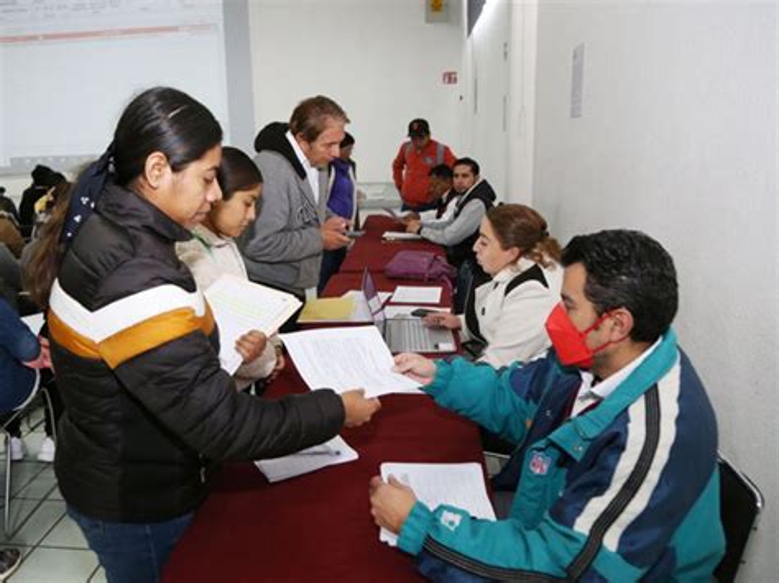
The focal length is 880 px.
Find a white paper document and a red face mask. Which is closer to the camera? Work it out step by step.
White paper document: pixel (345, 360), depth ~ 177.4 cm
Red face mask: pixel (571, 339), depth ~ 150.7 cm
Compare the depths: 150.7 < 177.4
Answer: red face mask
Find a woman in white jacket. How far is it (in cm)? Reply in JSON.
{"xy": [227, 255], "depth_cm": 204.3}
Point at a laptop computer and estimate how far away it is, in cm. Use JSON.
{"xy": [405, 327], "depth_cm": 244.8}
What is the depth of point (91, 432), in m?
1.40
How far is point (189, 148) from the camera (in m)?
1.36
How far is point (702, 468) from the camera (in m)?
1.33
